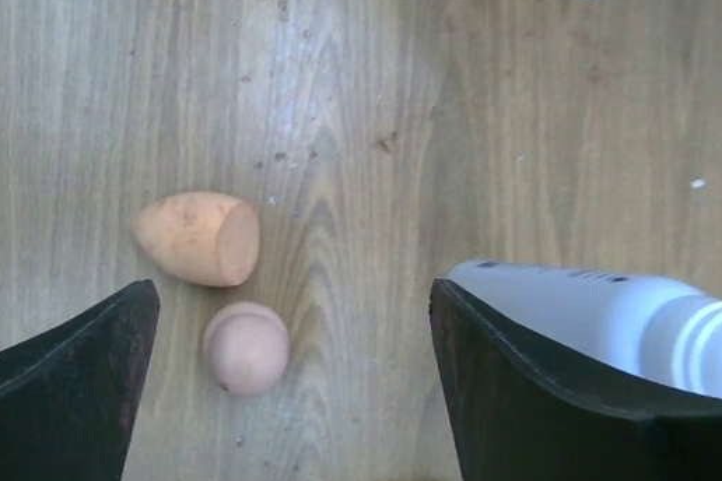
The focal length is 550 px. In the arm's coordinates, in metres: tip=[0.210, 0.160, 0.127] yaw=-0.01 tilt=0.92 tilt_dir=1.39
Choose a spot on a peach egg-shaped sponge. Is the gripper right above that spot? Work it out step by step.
Peach egg-shaped sponge: at (245, 337)
Where the gripper would land: (252, 272)
Error right in the image ~ -0.007 m
Error up in the image ~ -0.024 m
Image right, in the arm's axes = (cos(yaw), sin(yaw)) = (cos(-0.01), sin(-0.01)) = (1.000, -0.010)
Image up, in the arm's axes = (-sin(yaw), cos(yaw)) = (0.010, 1.000)
Move = error right * image right + error up * image up = -0.007 * (1.000, -0.010) + (-0.024) * (0.010, 1.000) = (-0.007, -0.024) m
New position = tip + move = (0.210, 0.160) + (-0.007, -0.024) = (0.203, 0.136) m
Length of the move = sqrt((-0.007)**2 + (-0.024)**2) = 0.025 m
Lined up (within 0.02 m)? 0.025 >= 0.02, so no
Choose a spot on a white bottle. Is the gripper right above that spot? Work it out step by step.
White bottle: at (655, 329)
Where the gripper would land: (252, 272)
Error right in the image ~ 0.099 m
Error up in the image ~ -0.012 m
Image right, in the arm's axes = (cos(yaw), sin(yaw)) = (cos(-0.01), sin(-0.01)) = (1.000, -0.010)
Image up, in the arm's axes = (-sin(yaw), cos(yaw)) = (0.010, 1.000)
Move = error right * image right + error up * image up = 0.099 * (1.000, -0.010) + (-0.012) * (0.010, 1.000) = (0.099, -0.013) m
New position = tip + move = (0.210, 0.160) + (0.099, -0.013) = (0.309, 0.147) m
Length of the move = sqrt(0.099**2 + (-0.013)**2) = 0.100 m
Lined up (within 0.02 m)? 0.100 >= 0.02, so no
